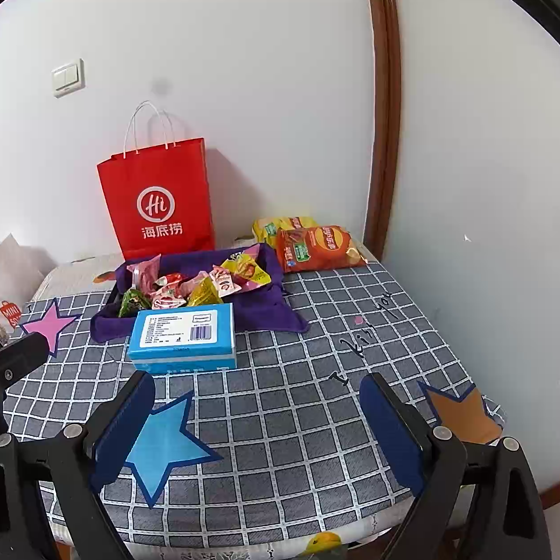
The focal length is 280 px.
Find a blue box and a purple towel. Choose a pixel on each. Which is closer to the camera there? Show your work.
Blue box: at (176, 340), depth ≈ 37.1 cm
Purple towel: at (261, 308), depth ≈ 44.8 cm
Depths: 37.1 < 44.8
Closer to the camera: blue box
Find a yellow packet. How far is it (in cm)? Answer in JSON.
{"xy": [265, 227], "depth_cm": 64.0}
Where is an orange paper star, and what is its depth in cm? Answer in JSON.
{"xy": [464, 415], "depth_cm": 29.3}
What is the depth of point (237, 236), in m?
0.740
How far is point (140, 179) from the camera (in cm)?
49.1
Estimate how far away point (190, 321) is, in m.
0.396
